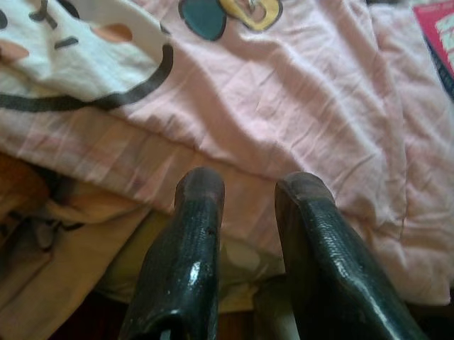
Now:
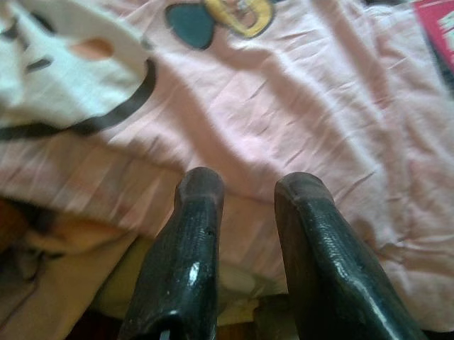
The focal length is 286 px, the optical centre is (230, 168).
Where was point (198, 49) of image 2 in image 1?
[209, 40]
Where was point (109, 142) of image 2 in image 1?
[129, 117]
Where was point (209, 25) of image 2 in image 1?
[221, 18]
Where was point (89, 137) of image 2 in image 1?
[111, 112]
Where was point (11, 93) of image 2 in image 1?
[40, 68]
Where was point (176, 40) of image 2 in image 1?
[188, 31]
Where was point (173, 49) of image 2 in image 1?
[186, 38]
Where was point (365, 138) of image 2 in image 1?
[366, 124]
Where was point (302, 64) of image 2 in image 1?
[308, 55]
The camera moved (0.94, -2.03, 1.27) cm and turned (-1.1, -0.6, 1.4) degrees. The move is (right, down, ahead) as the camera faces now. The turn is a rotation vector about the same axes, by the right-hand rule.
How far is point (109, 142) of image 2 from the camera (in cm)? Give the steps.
Match in image 1: (129, 117)
Lens distortion: small
With the camera's turn undone = (129, 117) rotated by (1.1, 0.6, -1.4) degrees = (131, 114)
Shift in y = 114 − 142 = -28 px
Pixels from centre = 114 − 168 = -54 px
Depth = (focal length × move down − pixels from centre × move ahead) / shift = (286 × (-2.03) − (-54) × 1.27) / (-28) = (-580.58 − (-68.58)) / (-28) = -512 / (-28) = 18.3 cm
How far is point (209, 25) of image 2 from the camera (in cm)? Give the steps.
Match in image 1: (221, 18)
Lens distortion: small
With the camera's turn undone = (221, 18) rotated by (1.1, 0.6, -1.4) degrees = (220, 11)
Shift in y = 11 − 25 = -14 px
Pixels from centre = 11 − 168 = -157 px
Depth = (focal length × move down − pixels from centre × move ahead) / shift = (286 × (-2.03) − (-157) × 1.27) / (-14) = (-580.58 − (-199.39)) / (-14) = -381.19 / (-14) = 27.2 cm
